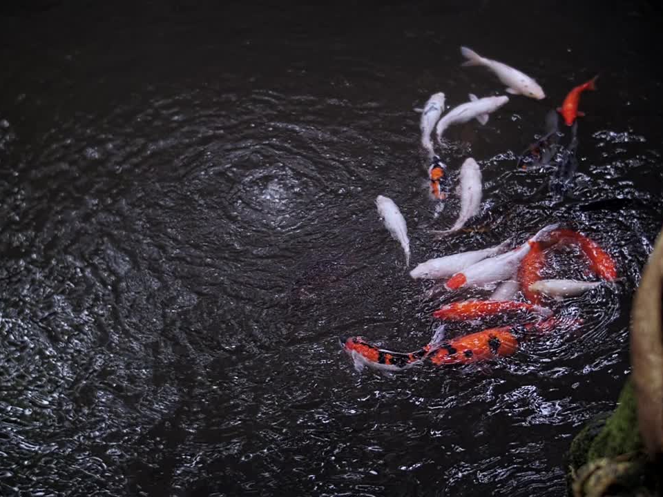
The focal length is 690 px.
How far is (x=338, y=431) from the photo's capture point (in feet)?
13.7

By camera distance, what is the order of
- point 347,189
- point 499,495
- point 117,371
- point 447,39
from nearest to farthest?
point 499,495, point 117,371, point 347,189, point 447,39

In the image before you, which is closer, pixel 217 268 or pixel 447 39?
pixel 217 268

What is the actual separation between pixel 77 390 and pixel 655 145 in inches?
194

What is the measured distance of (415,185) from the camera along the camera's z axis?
222 inches

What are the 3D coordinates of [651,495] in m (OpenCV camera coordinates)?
(0.90, 0.70, 1.89)

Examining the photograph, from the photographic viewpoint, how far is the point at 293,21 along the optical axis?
7583 millimetres

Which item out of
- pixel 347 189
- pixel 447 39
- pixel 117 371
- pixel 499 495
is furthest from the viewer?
pixel 447 39

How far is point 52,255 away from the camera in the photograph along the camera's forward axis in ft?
17.7

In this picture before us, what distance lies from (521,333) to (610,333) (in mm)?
599

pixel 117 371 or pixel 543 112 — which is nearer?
pixel 117 371

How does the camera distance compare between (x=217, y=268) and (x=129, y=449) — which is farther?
(x=217, y=268)

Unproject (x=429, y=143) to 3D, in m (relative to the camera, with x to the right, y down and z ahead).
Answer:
(0.84, -0.90, 5.90)

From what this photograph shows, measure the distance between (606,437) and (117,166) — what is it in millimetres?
4911

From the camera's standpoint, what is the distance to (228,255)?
5.31 meters

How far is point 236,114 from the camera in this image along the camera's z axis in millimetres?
6543

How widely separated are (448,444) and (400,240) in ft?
5.39

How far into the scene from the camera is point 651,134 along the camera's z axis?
5890mm

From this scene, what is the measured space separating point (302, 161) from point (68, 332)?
7.64 ft

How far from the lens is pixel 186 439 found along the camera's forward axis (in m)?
4.25

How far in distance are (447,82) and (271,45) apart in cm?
195

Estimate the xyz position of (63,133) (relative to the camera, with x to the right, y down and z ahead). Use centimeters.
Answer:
(-243, -104, 643)

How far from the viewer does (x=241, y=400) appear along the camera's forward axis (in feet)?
14.4
